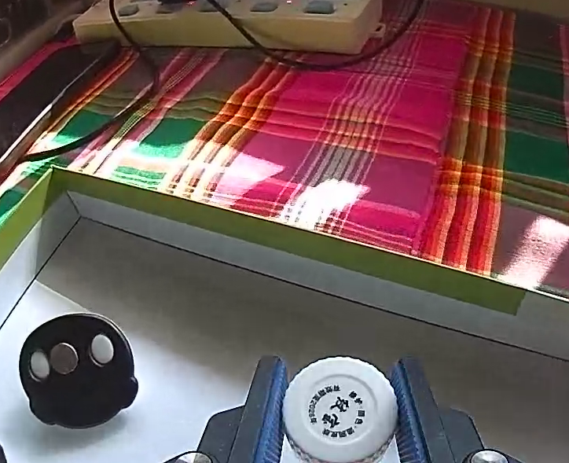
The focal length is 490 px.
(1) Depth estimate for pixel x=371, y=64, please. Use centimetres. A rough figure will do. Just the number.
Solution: 29
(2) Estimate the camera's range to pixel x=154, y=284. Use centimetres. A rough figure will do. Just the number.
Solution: 20
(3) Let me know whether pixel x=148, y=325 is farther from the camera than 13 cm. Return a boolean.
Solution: true
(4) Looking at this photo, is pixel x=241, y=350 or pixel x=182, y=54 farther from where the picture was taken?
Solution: pixel x=182, y=54
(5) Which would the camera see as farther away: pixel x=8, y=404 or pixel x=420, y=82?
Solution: pixel x=420, y=82
